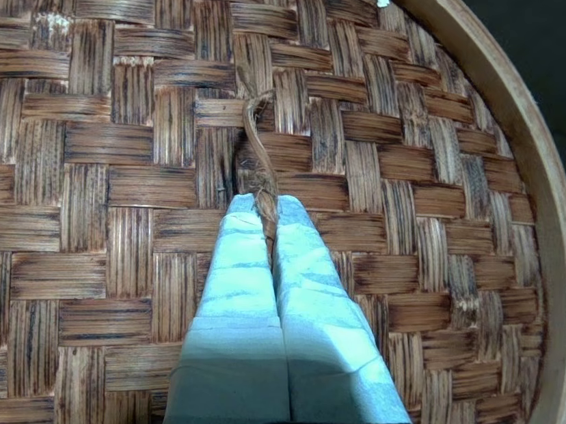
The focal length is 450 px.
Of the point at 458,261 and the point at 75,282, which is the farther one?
the point at 458,261

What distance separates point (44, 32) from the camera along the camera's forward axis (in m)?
0.143

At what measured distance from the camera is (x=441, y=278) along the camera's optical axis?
6.56 inches

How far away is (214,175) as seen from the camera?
145 mm

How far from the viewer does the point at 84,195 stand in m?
0.131

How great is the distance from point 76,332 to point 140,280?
0.024m

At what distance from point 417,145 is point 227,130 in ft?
0.252

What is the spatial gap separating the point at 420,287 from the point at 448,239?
0.93 inches

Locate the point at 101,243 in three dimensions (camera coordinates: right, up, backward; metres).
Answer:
(-0.055, -0.009, -0.128)

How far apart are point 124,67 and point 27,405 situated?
109 millimetres

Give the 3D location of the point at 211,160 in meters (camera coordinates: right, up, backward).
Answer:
(-0.024, 0.017, -0.145)

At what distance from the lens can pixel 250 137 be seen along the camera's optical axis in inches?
5.72

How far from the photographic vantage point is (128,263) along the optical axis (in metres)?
0.130

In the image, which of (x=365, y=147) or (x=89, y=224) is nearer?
(x=89, y=224)

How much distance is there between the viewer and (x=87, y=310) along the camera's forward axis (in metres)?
0.123

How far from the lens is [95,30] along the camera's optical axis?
0.147m

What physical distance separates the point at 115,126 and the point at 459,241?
13.0 cm

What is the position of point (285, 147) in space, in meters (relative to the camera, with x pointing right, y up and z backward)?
(0.000, 0.022, -0.156)

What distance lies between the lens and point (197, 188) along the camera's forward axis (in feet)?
0.465
